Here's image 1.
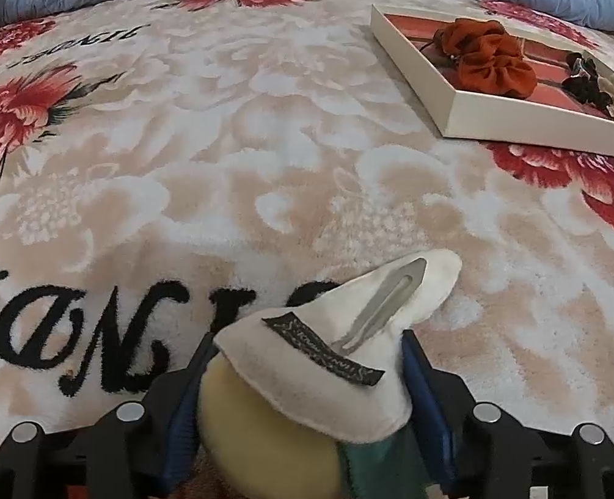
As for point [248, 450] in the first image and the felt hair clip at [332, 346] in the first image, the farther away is the felt hair clip at [332, 346] in the first image.
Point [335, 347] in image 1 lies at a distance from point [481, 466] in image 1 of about 5 cm.
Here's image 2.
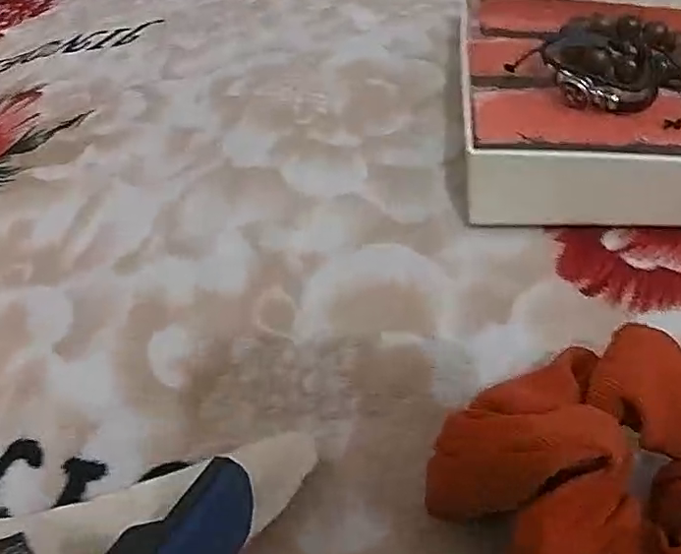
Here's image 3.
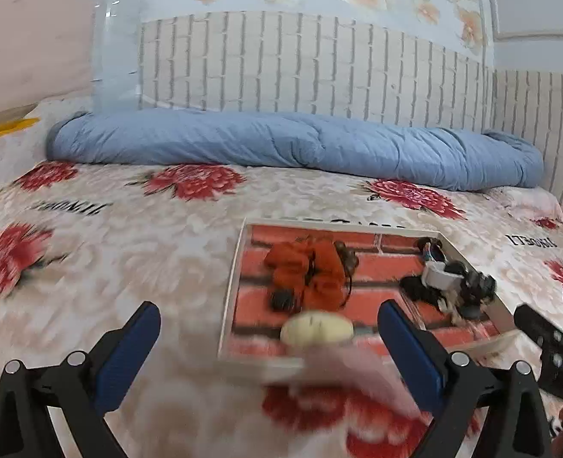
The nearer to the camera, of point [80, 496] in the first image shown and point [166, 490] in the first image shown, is point [166, 490] in the first image shown.
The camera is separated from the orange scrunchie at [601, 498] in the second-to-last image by 12 cm.
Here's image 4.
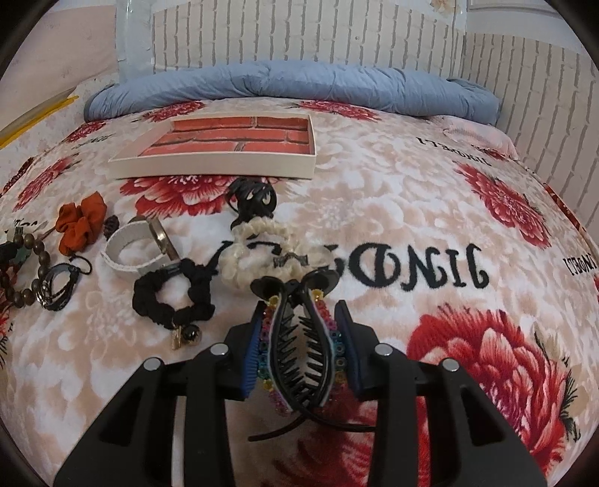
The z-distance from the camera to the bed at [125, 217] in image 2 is 28 cm.
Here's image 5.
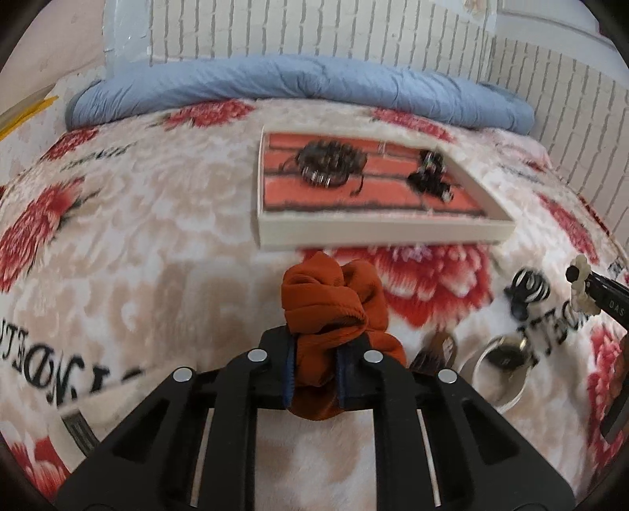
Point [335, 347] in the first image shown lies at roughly 10 cm from the camera.
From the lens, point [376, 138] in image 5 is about 38 cm away.
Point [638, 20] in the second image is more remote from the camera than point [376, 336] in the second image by 14 cm.
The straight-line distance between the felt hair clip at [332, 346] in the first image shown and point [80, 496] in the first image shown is 10 cm.
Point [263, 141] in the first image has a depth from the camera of 22 cm.
